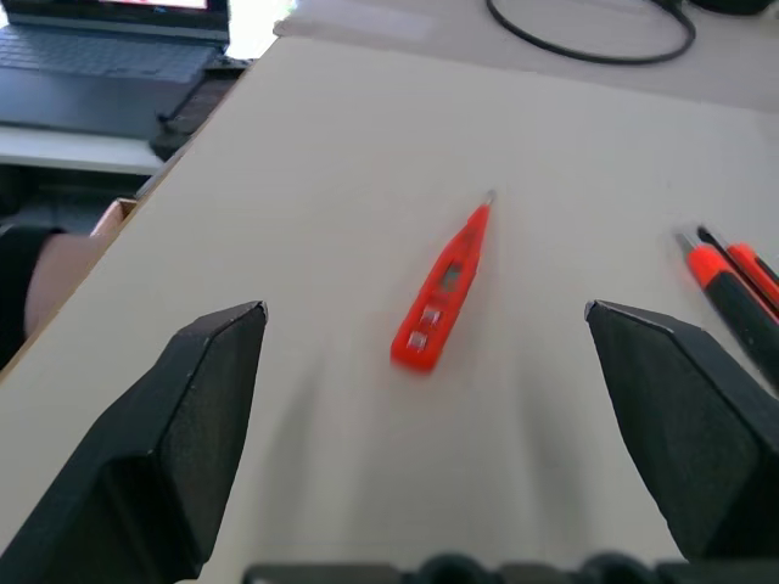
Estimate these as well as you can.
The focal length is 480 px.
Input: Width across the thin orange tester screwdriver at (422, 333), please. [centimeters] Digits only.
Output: 1.6
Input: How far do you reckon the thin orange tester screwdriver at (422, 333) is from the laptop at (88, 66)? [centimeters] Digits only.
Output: 61.5
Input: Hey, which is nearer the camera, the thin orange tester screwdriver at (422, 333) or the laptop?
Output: thin orange tester screwdriver
